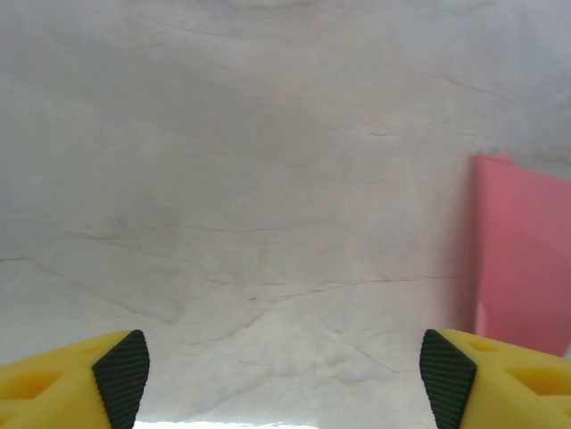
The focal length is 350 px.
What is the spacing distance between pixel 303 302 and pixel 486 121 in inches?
6.62

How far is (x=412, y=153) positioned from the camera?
201 mm

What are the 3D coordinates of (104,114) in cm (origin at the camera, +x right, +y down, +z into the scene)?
(-7.3, -4.2, 14.4)

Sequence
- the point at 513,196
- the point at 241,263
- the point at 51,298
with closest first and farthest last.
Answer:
the point at 51,298 < the point at 241,263 < the point at 513,196

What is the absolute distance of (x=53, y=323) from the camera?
0.439 ft

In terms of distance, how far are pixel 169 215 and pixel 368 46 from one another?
14.1cm

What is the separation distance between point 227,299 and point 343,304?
0.199 ft

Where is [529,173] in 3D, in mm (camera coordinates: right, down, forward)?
(171, -29, 238)

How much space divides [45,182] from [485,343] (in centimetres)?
15.4

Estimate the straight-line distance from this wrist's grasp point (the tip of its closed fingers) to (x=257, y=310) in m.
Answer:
0.07

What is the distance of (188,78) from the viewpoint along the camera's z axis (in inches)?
6.17

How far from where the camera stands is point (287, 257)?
170 millimetres

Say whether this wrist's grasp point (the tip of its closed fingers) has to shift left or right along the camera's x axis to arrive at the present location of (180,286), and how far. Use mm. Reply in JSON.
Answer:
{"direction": "left", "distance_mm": 44}

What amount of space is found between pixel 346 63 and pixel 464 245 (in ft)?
0.42

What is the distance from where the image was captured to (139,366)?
92 millimetres

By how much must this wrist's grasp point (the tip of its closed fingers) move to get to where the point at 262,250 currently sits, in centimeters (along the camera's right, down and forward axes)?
(-0.9, -1.9, 7.3)

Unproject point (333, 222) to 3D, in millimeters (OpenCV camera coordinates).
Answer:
(27, 4, 181)

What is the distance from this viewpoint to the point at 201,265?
0.15 metres

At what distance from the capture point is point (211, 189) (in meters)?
0.16

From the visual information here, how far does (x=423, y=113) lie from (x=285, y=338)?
5.88 inches

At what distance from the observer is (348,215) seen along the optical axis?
184 millimetres

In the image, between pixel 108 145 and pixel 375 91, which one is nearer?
pixel 108 145

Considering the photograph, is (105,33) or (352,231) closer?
(105,33)

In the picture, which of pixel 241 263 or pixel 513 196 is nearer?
pixel 241 263

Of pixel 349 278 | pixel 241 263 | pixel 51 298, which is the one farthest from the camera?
pixel 349 278

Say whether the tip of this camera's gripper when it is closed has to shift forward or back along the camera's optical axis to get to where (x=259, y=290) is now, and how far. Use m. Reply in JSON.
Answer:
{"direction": "forward", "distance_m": 0.072}

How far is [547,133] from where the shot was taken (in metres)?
0.25
